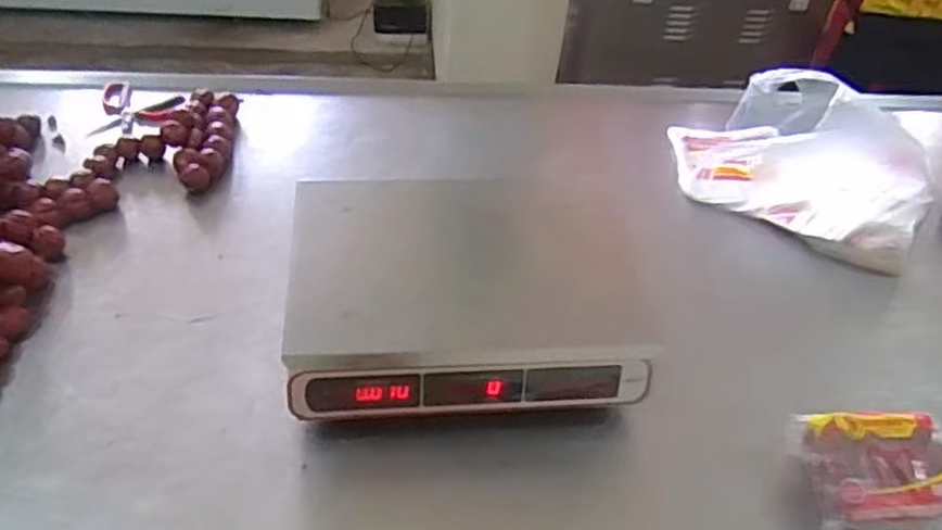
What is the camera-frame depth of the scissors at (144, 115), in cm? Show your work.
Edge pixels: (86, 135), (186, 98)
Physical size across the view ~ 15.5 cm
Size in the image = sqrt((186 - 86)**2 + (135 - 98)**2) = 107 px
Focal length ~ 770 px
Distance from the camera = focal length * physical size / size in the image = 770 * 15.5 / 107 = 111.5 cm
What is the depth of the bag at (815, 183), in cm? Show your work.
Edge pixels: (668, 128), (917, 229)
Physical size across the view ~ 37.0 cm
Size in the image = sqrt((917 - 668)**2 + (229 - 128)**2) = 269 px
Distance from the camera = focal length * physical size / size in the image = 770 * 37.0 / 269 = 105.9 cm
